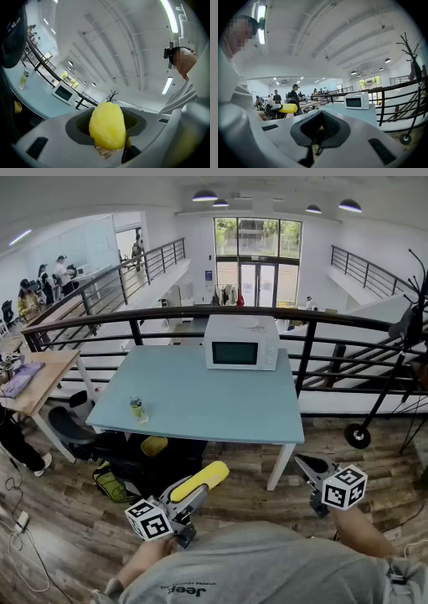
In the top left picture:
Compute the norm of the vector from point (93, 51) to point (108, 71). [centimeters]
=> 203.6 centimeters
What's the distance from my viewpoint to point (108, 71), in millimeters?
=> 4296 millimeters
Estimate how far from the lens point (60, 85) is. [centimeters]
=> 65.5 centimeters
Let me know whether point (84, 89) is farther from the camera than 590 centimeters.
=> yes
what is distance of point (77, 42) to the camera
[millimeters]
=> 3040 millimeters
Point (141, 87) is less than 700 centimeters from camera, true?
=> yes
